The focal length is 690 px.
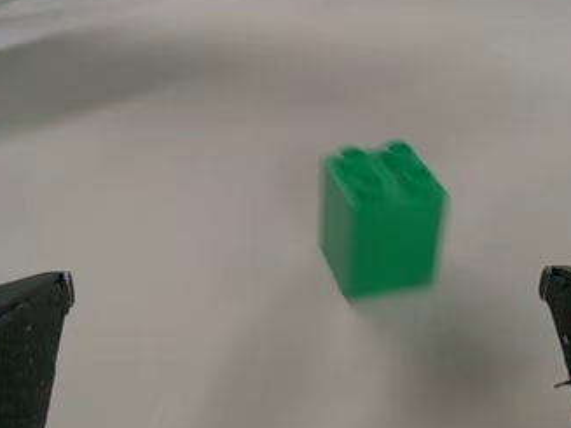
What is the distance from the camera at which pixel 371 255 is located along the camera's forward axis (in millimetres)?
216

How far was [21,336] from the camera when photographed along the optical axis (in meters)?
0.083

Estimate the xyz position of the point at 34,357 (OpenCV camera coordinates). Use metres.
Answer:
(-0.032, 0.018, 0.086)

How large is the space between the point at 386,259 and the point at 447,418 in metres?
0.053

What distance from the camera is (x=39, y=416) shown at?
0.284ft

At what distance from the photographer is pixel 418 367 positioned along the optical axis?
0.670 ft

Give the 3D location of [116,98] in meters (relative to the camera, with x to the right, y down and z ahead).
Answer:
(-0.084, -0.057, 0.340)

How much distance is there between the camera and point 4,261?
243 millimetres

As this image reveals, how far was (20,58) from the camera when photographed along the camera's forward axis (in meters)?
0.380

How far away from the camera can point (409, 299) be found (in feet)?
0.746

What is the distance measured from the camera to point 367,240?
0.212m

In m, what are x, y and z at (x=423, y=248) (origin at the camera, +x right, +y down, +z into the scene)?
(0.044, 0.011, 0.219)

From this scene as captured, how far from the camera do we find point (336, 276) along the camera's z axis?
0.768 ft
